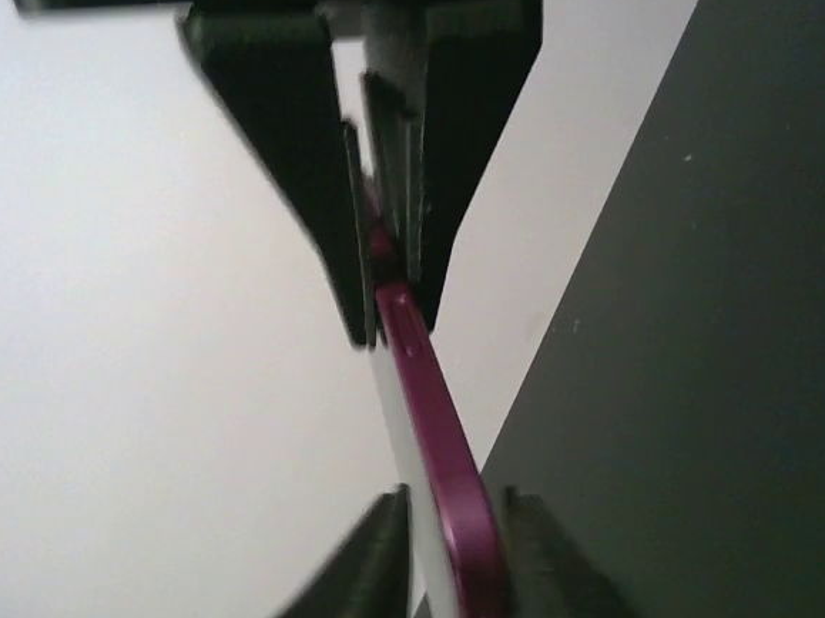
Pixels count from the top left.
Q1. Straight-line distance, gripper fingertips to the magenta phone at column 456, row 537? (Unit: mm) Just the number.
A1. 21

